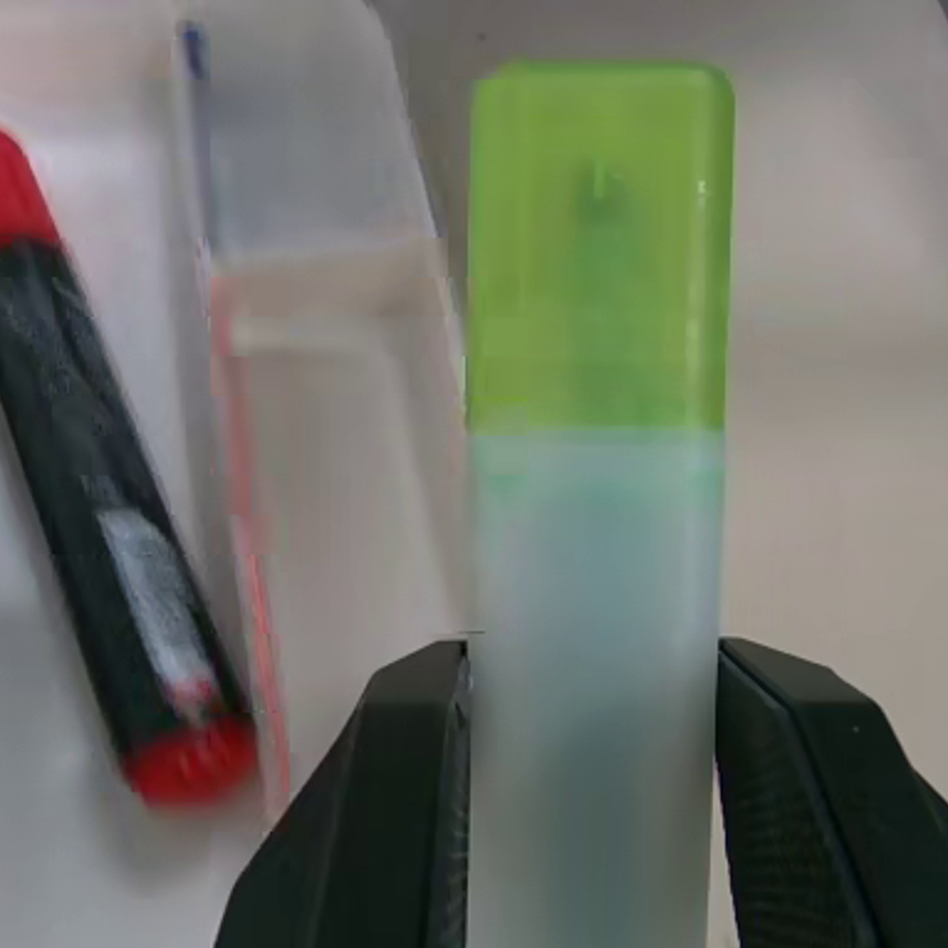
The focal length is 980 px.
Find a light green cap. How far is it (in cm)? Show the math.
Pixel: (602, 159)
Edge pixels: (596, 426), (603, 65)
Size in the image = √((603 - 596)² + (426 - 65)²) = 361 px
Actual size ≈ 3.4 cm
Distance from the camera = focal length · actual size / size in the image = 980 · 3.4 / 361 = 9.2 cm
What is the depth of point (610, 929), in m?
0.092
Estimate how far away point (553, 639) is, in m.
0.090
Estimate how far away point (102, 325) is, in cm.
17.0
